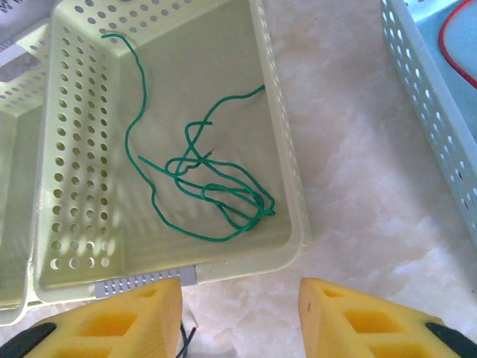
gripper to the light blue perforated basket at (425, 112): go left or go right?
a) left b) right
b
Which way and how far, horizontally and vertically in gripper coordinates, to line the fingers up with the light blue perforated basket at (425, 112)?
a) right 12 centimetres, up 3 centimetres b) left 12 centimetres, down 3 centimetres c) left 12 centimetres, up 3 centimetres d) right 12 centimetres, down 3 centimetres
a
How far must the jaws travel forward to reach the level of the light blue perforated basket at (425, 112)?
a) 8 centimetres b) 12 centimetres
b
